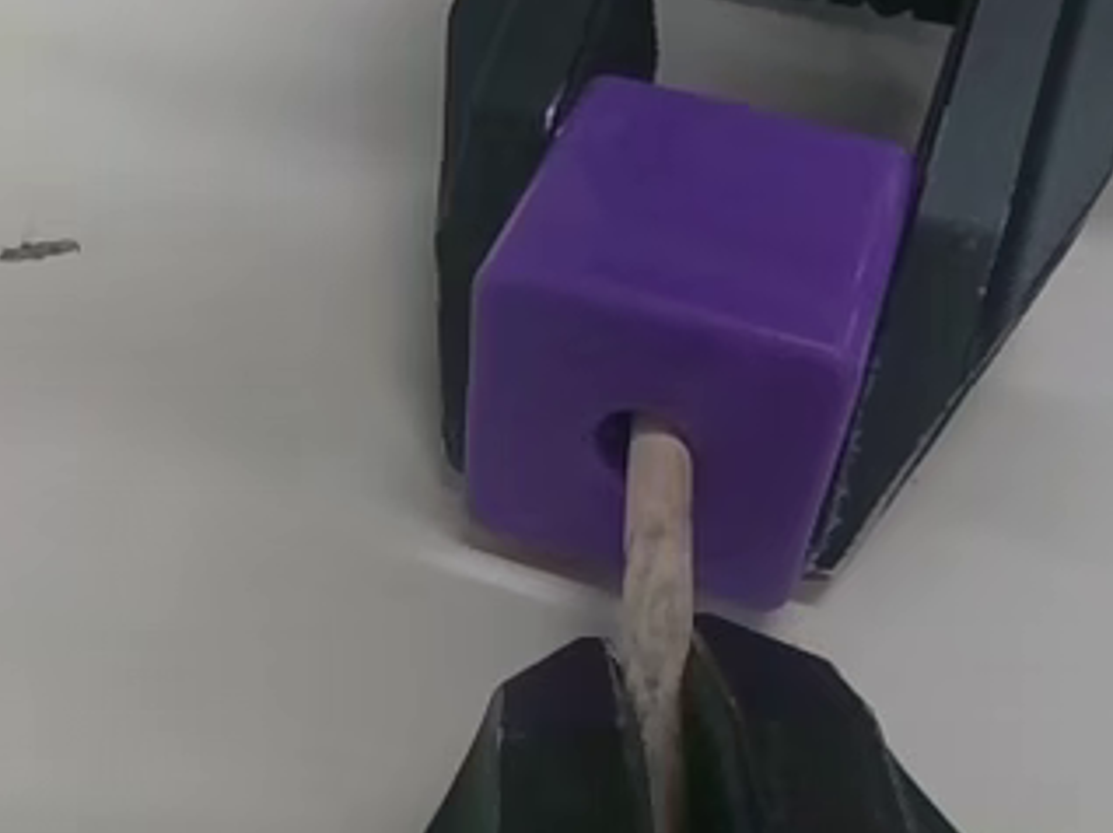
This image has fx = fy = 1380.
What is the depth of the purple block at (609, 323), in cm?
9.8
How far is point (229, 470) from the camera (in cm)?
11.7
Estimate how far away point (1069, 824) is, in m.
0.10
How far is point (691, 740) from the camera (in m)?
0.09
